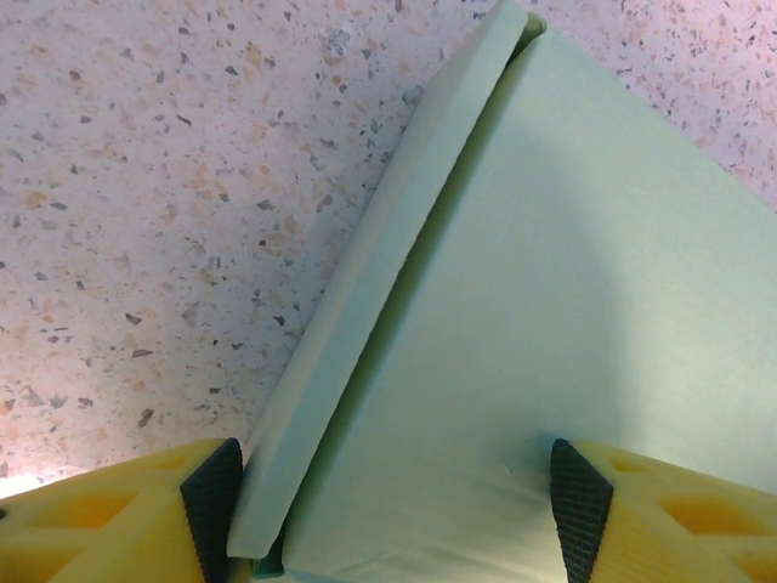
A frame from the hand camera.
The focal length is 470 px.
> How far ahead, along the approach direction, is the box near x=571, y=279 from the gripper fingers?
0.5 in.
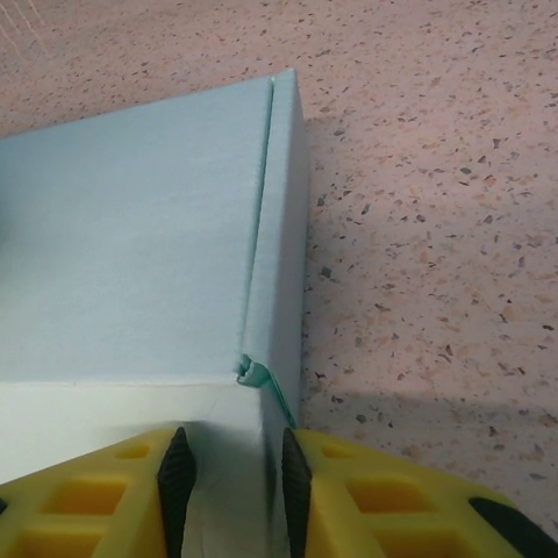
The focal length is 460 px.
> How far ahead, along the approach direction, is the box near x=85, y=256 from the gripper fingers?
1.7 in.
